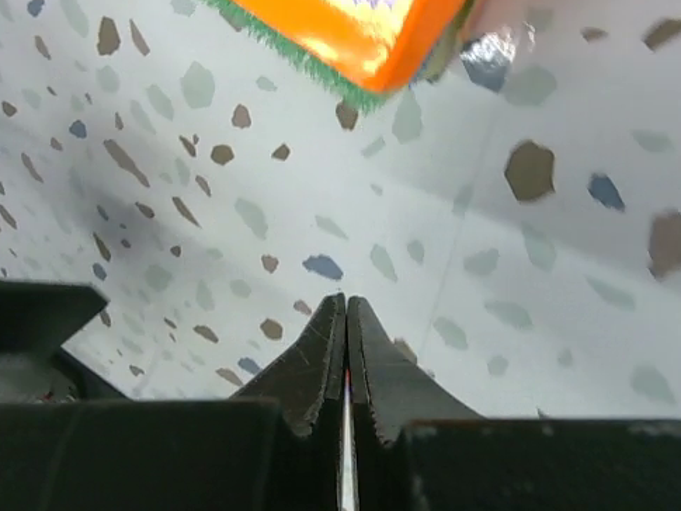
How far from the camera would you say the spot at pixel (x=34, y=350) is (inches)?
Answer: ~9.6 in
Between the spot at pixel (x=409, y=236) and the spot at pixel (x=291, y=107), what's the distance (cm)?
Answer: ~6.0 cm
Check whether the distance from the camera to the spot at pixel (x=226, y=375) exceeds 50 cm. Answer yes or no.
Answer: no
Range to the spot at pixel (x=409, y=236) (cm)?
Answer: ~19.0 cm
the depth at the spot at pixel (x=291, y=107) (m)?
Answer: ~0.189 m
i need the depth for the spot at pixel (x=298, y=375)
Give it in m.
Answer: ~0.091 m
